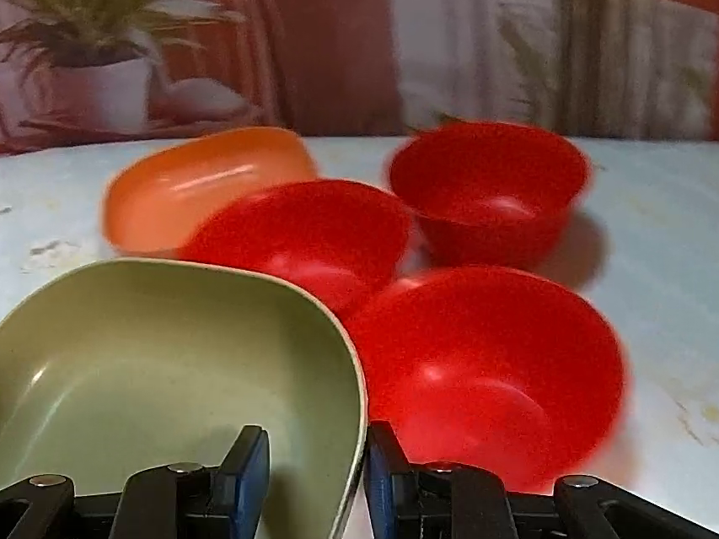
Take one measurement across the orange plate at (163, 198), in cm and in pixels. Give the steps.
Real span ≈ 15.5 cm
Opposite edges: (105, 235), (295, 133)
Span in the image = √((295 − 105)² + (235 − 133)²) = 216 px
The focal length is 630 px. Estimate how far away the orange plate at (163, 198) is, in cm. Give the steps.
Distance from the camera = focal length × real span ÷ span in the image = 630 × 15.5 ÷ 216 = 45.2 cm
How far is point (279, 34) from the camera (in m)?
0.563
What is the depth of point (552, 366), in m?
0.255
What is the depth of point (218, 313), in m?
0.186
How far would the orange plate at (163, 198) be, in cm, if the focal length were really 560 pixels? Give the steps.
Distance from the camera = focal length × real span ÷ span in the image = 560 × 15.5 ÷ 216 = 40.2 cm
